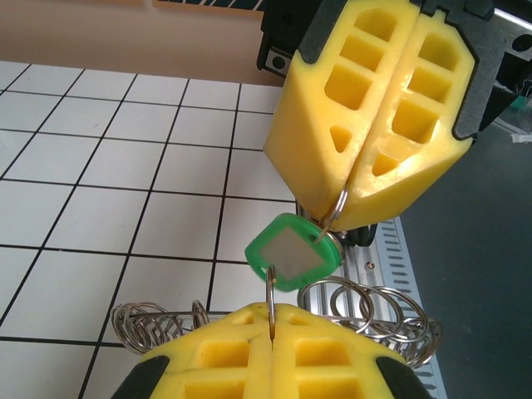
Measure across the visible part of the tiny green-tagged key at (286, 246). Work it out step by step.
True span ≈ 2.0 cm
Edge pixels: (266, 227), (318, 278)
Span in pixels = sqrt((318 - 266)^2 + (278 - 227)^2) = 73 px
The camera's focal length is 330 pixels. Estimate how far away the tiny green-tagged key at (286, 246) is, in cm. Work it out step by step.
Depth = focal length * true span / span in pixels = 330 * 2.0 / 73 = 9.0 cm
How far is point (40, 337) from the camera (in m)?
0.315
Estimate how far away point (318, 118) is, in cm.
7.8
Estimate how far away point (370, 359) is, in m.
0.063
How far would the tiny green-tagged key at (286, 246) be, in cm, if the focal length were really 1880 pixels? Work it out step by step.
Depth = focal length * true span / span in pixels = 1880 * 2.0 / 73 = 51.5 cm
